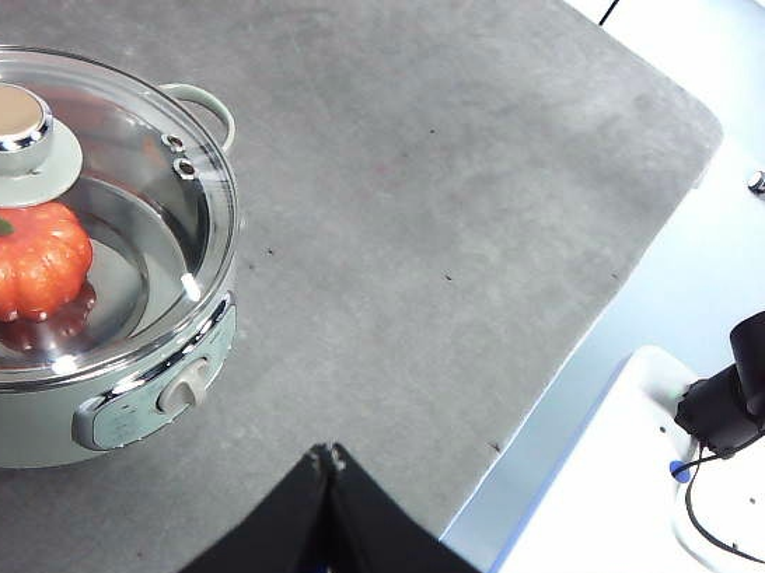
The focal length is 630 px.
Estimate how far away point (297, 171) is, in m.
0.606
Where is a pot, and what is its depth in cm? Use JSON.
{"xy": [149, 408], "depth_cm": 37.1}
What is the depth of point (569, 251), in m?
0.633
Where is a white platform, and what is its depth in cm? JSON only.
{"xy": [612, 519], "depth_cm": 49.2}
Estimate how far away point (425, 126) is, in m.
0.676
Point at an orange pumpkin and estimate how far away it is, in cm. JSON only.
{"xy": [17, 258], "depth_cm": 36.2}
